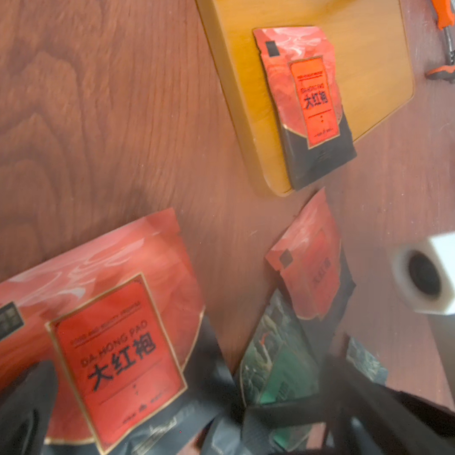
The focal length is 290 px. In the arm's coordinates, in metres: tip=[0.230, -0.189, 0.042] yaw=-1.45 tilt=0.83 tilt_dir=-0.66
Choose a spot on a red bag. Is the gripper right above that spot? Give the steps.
Red bag: pixel (114, 342)
Where the gripper would land: (147, 342)
Offset right in the picture ≈ -0.014 m
Offset up in the picture ≈ 0.003 m
Picture right, in the arm's axes = (cos(yaw), sin(yaw)) = (cos(-1.45), sin(-1.45)) = (0.121, -0.993)
Picture up, in the arm's axes = (-sin(yaw), cos(yaw)) = (0.993, 0.121)
Move = offset right * picture right + offset up * picture up = -0.014 * (0.121, -0.993) + 0.003 * (0.993, 0.121) = (0.001, 0.014) m
New position = tip + move = (0.230, -0.189) + (0.001, 0.014) = (0.231, -0.175) m
Length of the move = sqrt(0.001^2 + 0.014^2) = 0.014 m
Lined up (within 0.02 m)? 0.014 < 0.02, so yes
